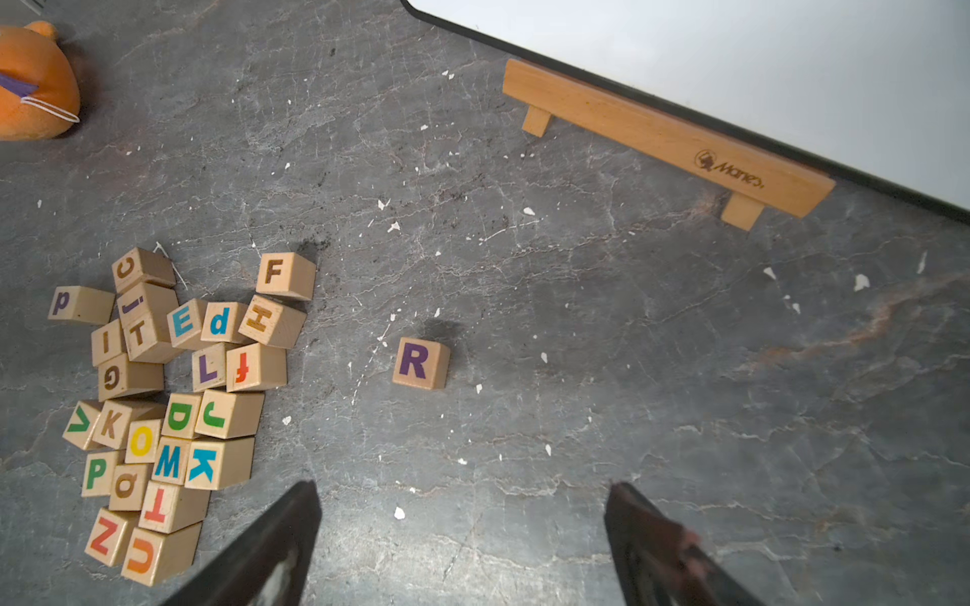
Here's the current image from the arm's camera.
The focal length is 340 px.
The Euclidean distance from the gripper fingertips to the whiteboard at (843, 79) is 23.0 centimetres.
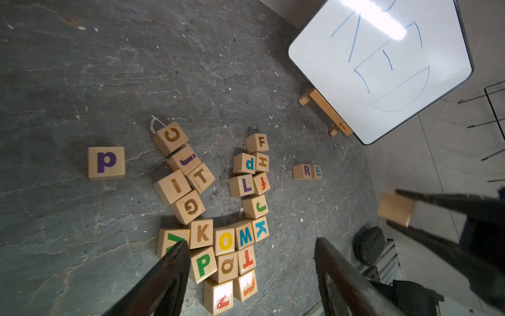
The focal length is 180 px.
The Euclidean distance from the gripper fingertips to the grey stone slab at (190, 62) is 30.8 centimetres.
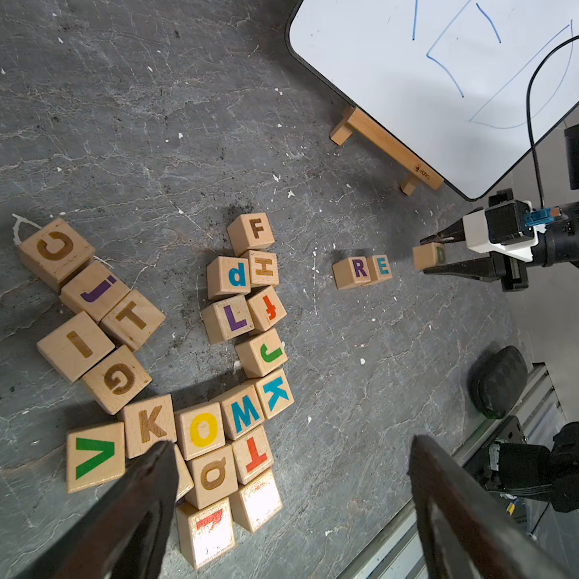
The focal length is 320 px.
The Euclidean distance from the gripper fingertips to the grey stone slab at (112, 113) is 30.9 centimetres.
